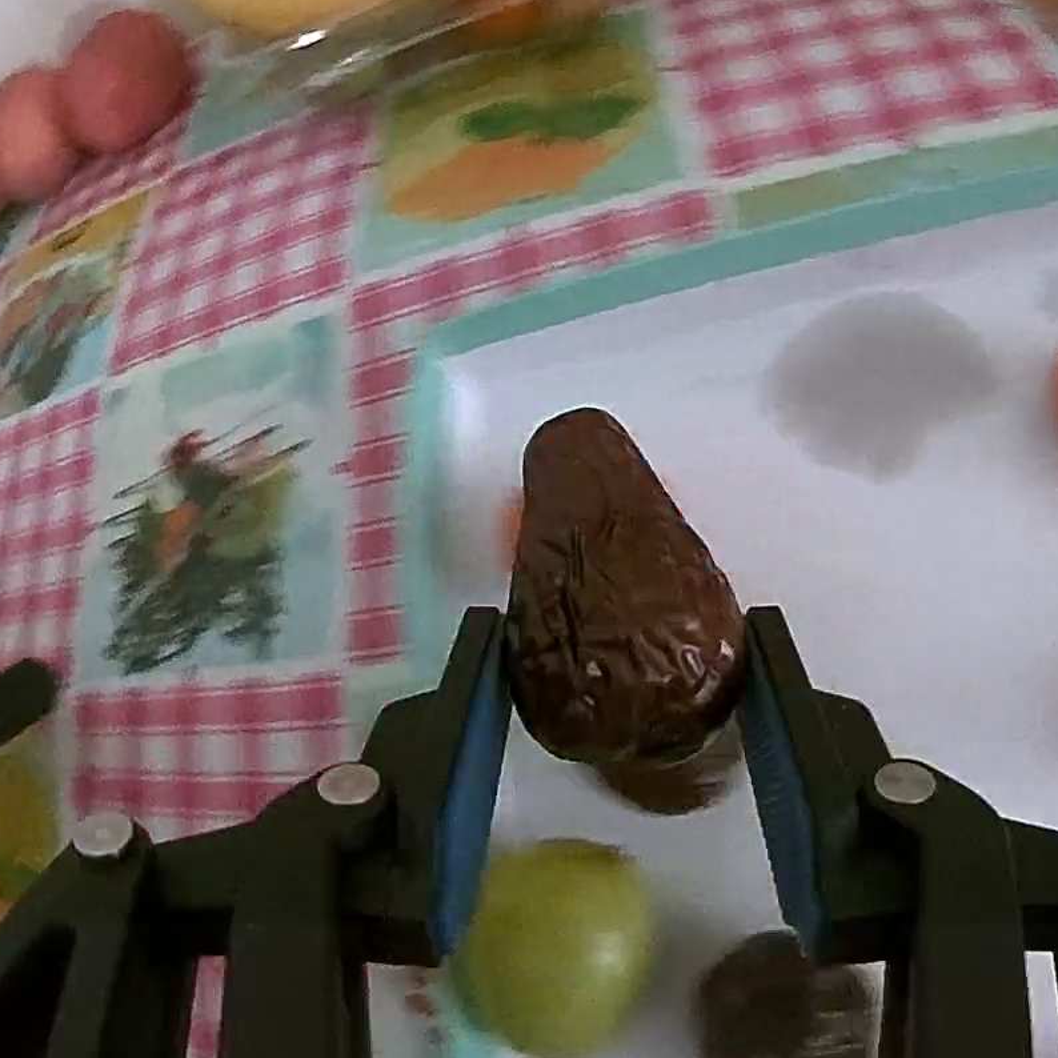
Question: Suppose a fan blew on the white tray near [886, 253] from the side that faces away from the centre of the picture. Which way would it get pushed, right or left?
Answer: Left

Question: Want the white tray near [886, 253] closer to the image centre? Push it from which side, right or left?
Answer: Right

